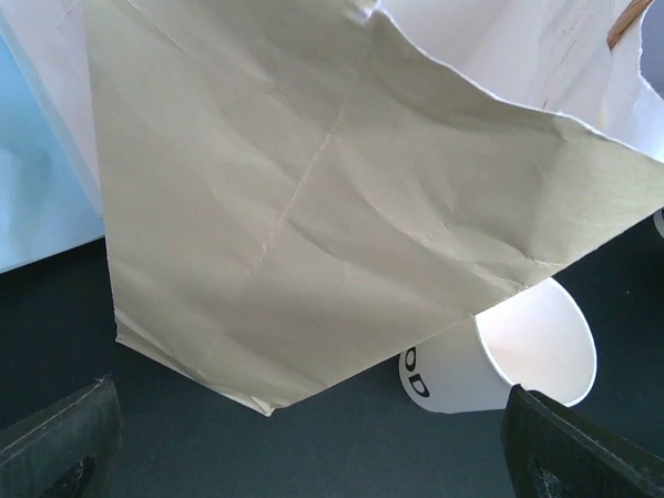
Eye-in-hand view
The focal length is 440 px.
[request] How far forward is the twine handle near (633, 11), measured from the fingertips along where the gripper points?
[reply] 4.5 centimeters or so.
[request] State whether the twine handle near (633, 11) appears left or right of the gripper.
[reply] I'm going with right.
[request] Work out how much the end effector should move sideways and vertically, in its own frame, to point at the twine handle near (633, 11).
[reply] It's 7.4 centimeters to the right and 8.0 centimeters up.
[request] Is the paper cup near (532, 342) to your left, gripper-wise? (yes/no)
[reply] No.
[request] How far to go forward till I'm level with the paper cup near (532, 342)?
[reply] About 16.5 centimeters, forward only.
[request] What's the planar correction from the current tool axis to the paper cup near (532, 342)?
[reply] The sideways and vertical offset from the gripper's axis to the paper cup near (532, 342) is 14.4 centimeters to the right and 10.1 centimeters down.
